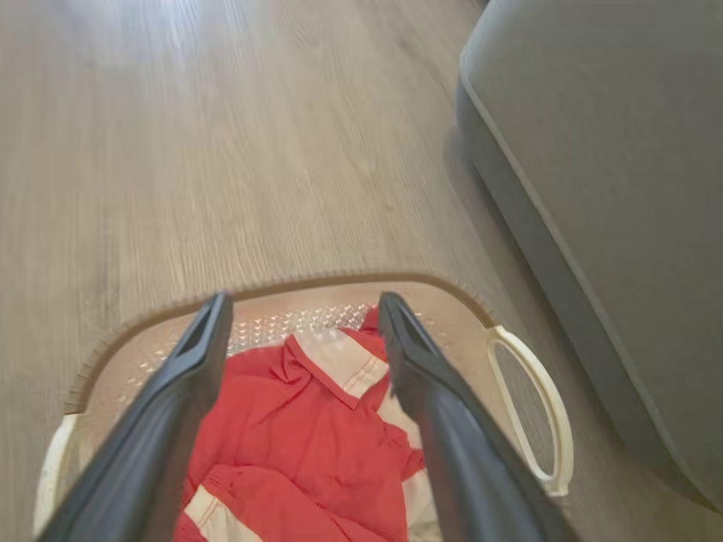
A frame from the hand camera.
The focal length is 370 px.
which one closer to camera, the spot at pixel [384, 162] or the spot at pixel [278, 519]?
spot at pixel [278, 519]

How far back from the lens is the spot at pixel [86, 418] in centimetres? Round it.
20

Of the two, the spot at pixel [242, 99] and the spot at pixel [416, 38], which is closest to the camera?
spot at pixel [242, 99]

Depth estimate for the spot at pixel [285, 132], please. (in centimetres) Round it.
50

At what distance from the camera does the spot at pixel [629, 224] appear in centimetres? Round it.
32

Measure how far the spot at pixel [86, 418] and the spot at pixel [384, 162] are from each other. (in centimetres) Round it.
45

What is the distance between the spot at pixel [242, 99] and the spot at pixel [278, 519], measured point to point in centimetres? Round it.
50

